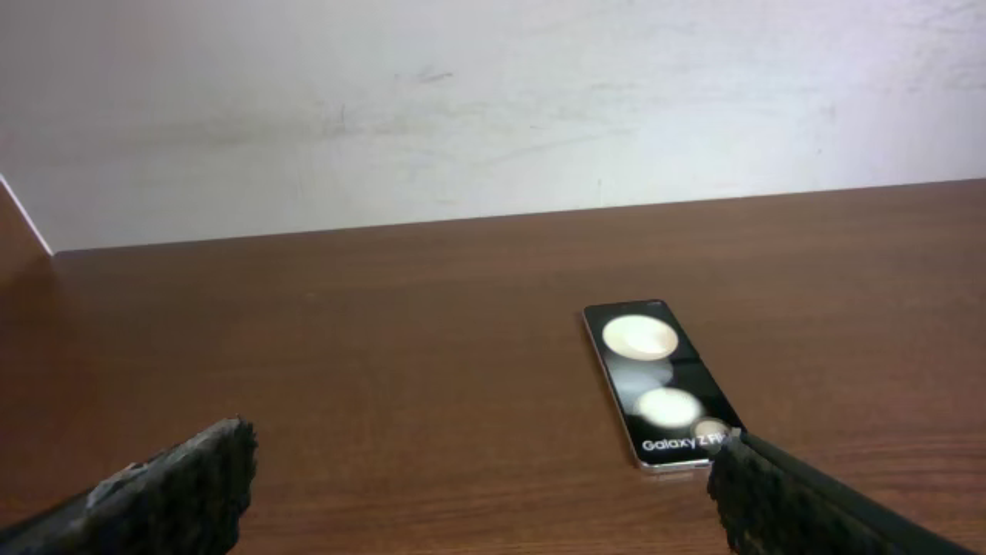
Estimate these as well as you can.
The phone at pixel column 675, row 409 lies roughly 10.2 inches from the fingertips.
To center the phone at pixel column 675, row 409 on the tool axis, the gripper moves 4.6 inches right and 5.7 inches down.
